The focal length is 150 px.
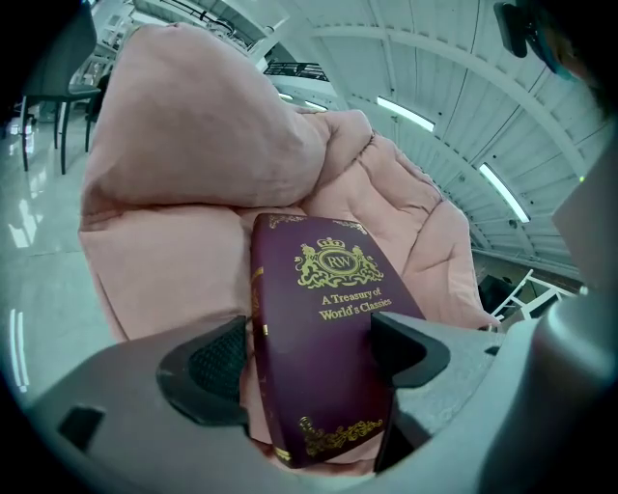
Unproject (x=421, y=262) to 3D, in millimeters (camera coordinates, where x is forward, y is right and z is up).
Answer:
(359, 320, -53)

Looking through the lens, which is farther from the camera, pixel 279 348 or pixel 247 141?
pixel 247 141

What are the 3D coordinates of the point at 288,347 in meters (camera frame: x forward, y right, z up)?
(0.069, -0.012, -0.056)

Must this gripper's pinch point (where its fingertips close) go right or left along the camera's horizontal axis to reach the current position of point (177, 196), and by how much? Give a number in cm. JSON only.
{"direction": "left", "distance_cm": 10.9}

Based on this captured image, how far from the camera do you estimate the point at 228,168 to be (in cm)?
11.0

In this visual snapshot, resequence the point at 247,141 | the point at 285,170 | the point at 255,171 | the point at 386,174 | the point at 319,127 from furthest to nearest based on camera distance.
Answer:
1. the point at 386,174
2. the point at 319,127
3. the point at 285,170
4. the point at 255,171
5. the point at 247,141

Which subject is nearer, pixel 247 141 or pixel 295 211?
pixel 247 141

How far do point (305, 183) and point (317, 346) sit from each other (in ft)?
0.91

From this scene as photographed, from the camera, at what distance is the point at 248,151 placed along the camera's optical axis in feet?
0.39

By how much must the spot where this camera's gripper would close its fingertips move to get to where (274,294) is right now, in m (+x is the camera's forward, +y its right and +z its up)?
(-0.018, -0.031, 0.020)

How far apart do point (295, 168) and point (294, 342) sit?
22.5 cm

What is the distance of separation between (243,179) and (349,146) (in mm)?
378

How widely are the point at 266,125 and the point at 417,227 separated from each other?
516 mm

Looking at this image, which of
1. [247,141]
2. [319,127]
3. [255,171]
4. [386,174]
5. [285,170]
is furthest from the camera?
[386,174]

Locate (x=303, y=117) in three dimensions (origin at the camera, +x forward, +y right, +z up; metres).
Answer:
(0.237, -0.013, 0.256)

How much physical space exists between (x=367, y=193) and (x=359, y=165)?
10.1 cm

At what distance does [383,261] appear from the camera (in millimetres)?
126

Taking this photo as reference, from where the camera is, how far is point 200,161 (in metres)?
0.09

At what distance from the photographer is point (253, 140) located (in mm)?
115

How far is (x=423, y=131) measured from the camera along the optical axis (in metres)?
2.12

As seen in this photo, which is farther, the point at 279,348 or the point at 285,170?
the point at 285,170

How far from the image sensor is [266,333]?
0.238 ft

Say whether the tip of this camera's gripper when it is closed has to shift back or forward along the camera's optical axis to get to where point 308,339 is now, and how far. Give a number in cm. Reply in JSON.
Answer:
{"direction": "back", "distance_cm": 3.5}

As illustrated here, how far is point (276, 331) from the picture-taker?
7.5 centimetres

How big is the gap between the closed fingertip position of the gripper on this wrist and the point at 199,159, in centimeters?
15.0

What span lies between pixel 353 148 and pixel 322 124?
15.6 cm

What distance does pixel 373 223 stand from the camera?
16.80 inches
